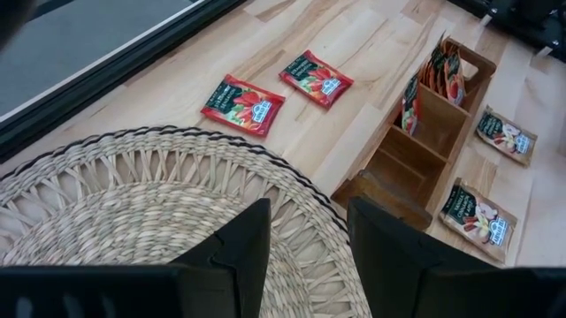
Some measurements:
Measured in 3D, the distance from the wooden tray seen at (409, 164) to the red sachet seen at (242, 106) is 19.2 cm.
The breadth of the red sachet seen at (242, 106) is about 7.2 cm.
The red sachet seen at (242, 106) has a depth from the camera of 31.5 cm.
